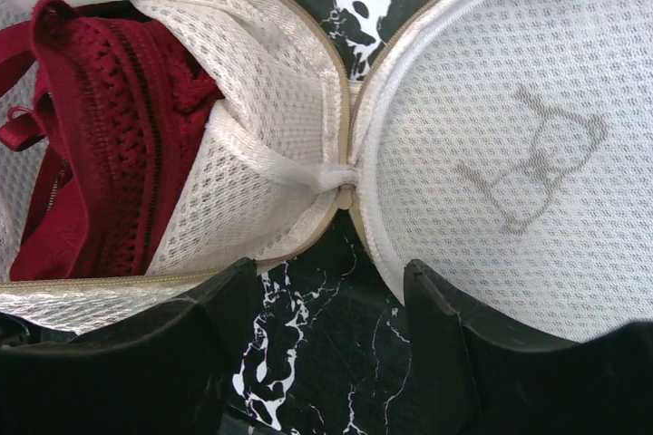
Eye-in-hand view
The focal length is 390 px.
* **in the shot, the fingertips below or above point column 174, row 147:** below
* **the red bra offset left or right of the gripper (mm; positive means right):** -61
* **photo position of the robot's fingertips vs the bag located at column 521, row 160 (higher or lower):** lower
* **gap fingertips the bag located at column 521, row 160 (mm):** 93
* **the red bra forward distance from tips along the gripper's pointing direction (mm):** 27
